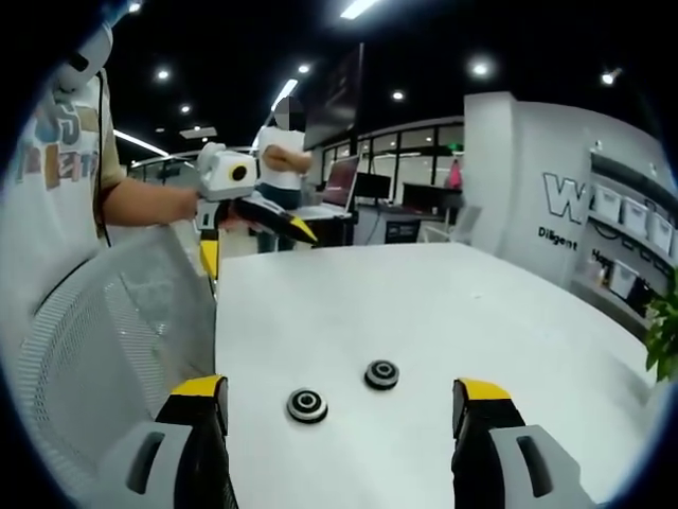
Tell me the distance between the camera and point <497, 175>. I need it in centimeters. Just the number.
173
Which is closest to the camera between point <329, 138> and point <314, 364>?
point <314, 364>
What depth does the camera see point <192, 393> at in centimeters? Just the number.
10
How far from point <329, 138> is point <465, 339> in centimeters? Just the number.
75
What's the range from the camera to point <441, 433> in centimeters? Just the number.
18
